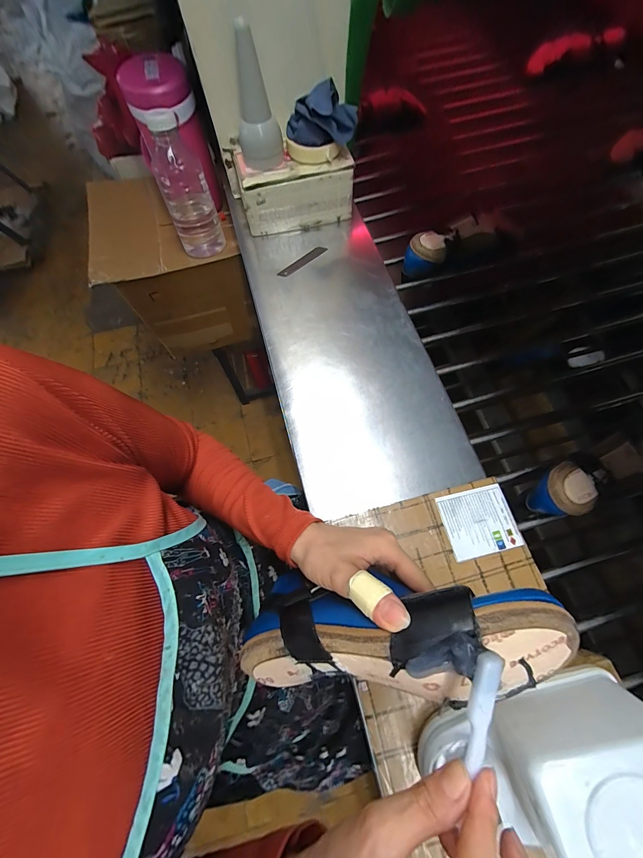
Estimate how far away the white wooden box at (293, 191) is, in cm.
57.0
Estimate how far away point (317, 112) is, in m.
0.457
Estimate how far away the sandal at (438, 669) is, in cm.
21.2
